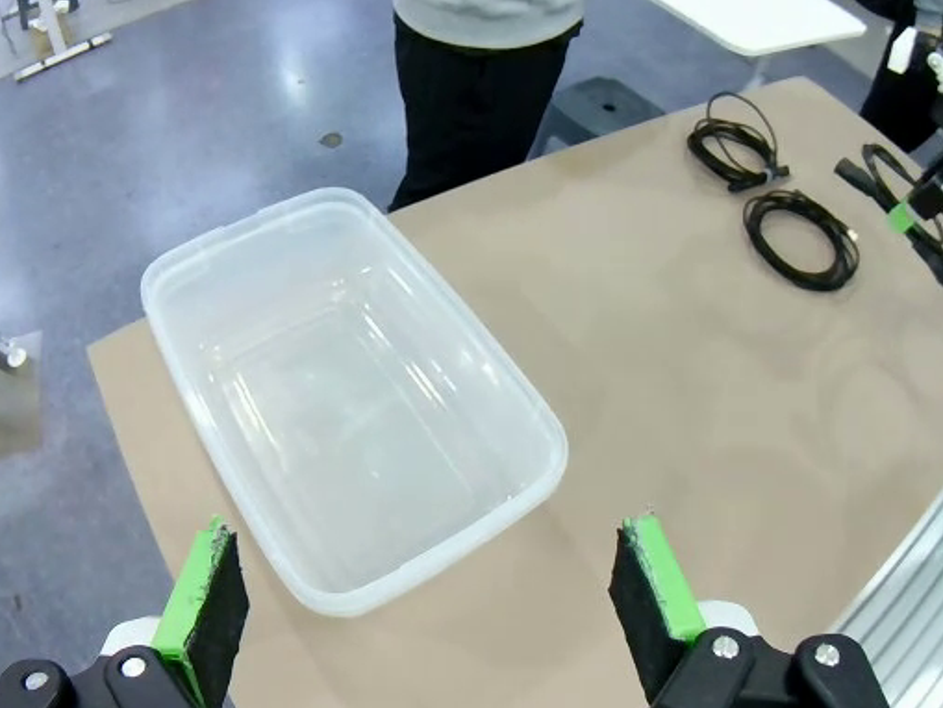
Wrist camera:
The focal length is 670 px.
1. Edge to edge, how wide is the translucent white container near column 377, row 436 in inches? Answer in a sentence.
The real-world width of the translucent white container near column 377, row 436 is close to 8.4 in.
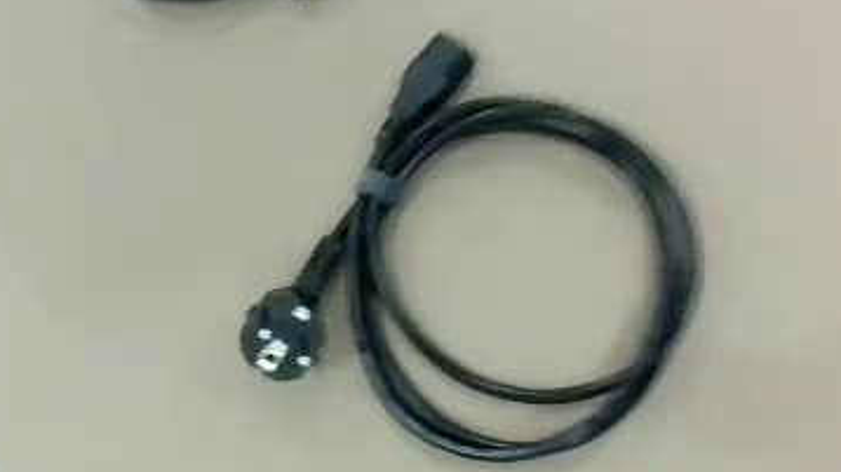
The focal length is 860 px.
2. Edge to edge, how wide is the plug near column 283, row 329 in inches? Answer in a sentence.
The real-world width of the plug near column 283, row 329 is close to 1.4 in.
